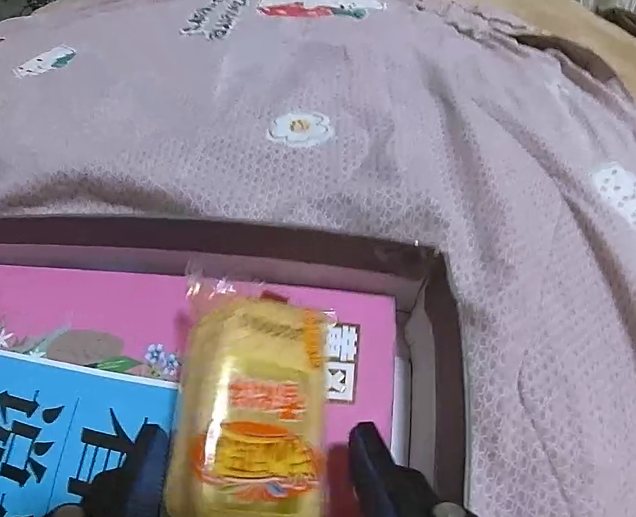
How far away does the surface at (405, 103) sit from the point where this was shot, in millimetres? 253 mm
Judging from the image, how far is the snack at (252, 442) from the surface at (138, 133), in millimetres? 201 mm
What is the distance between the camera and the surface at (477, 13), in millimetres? 445 mm
